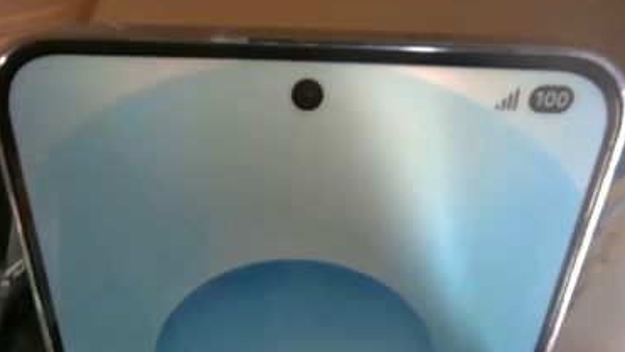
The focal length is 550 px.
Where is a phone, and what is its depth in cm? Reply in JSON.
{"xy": [309, 204], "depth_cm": 6.7}
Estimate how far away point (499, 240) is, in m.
0.07
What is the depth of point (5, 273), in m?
0.32
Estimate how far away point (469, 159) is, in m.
0.06
